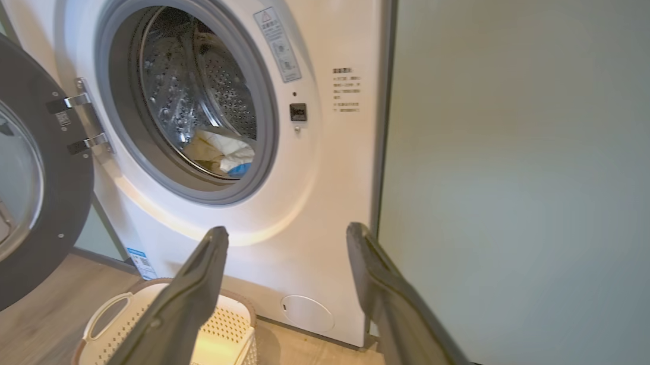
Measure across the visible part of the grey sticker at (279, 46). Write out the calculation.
Actual size ≈ 7.9 cm
Endpoints: (263, 10), (294, 79)
Apparent size = √((294 − 263)² + (79 − 10)²) = 76 px
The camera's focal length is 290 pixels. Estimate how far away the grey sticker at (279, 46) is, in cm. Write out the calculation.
Depth = focal length × actual size / apparent size = 290 × 7.9 / 76 = 30.1 cm
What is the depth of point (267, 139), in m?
0.395
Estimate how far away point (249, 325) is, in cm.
48.8
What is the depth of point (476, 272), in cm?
36.8
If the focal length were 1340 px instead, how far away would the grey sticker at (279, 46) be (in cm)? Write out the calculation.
Depth = focal length × actual size / apparent size = 1340 × 7.9 / 76 = 139.3 cm
